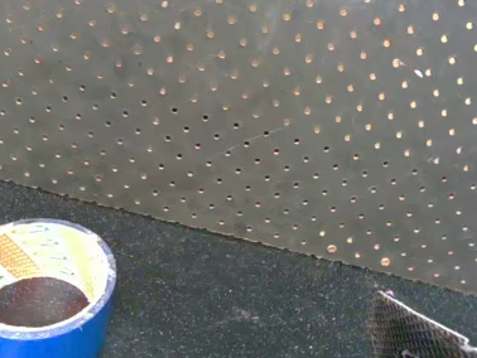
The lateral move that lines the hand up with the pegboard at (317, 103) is ten centimetres right.
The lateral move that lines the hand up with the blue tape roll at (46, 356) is seven centimetres left.
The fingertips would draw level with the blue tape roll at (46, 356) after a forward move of six centimetres.
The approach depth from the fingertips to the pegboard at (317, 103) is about twenty-four centimetres.
